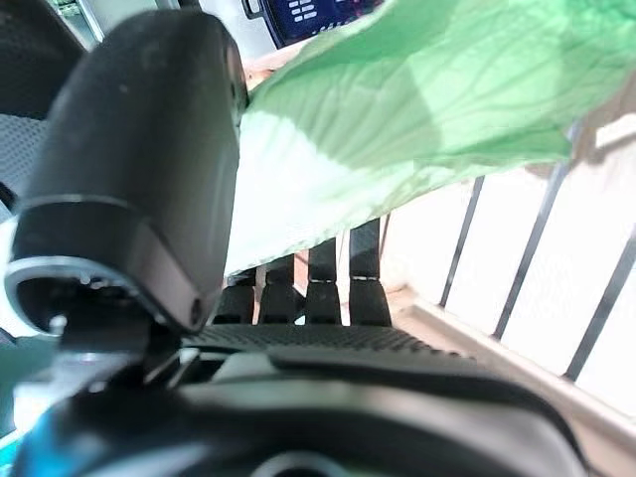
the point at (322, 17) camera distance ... 26.6 inches
